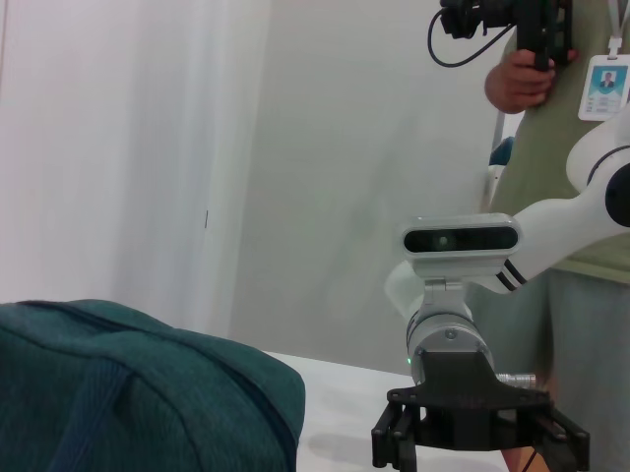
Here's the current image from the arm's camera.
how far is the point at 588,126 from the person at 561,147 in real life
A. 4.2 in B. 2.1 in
B
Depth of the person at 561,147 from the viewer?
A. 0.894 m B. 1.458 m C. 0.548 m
A
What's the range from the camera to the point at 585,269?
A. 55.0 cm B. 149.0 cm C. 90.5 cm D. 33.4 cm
C
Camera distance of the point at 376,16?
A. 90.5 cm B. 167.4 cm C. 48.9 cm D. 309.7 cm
B
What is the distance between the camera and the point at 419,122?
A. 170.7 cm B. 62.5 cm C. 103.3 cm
A
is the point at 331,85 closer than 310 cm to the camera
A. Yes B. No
A
